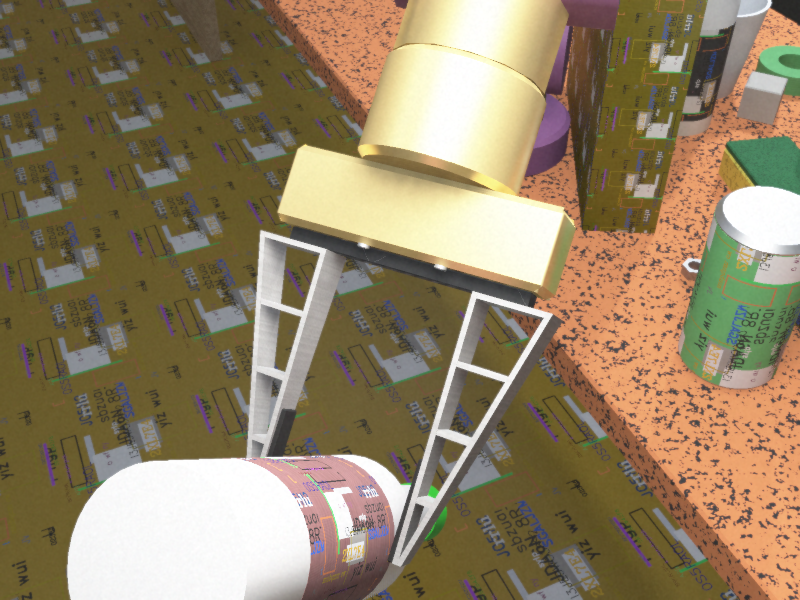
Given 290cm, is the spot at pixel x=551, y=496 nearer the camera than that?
Yes
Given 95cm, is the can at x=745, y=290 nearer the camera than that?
Yes
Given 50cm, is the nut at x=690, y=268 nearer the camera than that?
No
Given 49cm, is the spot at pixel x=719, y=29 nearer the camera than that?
No
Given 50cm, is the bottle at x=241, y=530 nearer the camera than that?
Yes
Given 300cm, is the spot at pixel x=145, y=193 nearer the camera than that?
Yes
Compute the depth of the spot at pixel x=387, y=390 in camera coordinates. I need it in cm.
178.0
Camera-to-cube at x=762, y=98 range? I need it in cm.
84.9
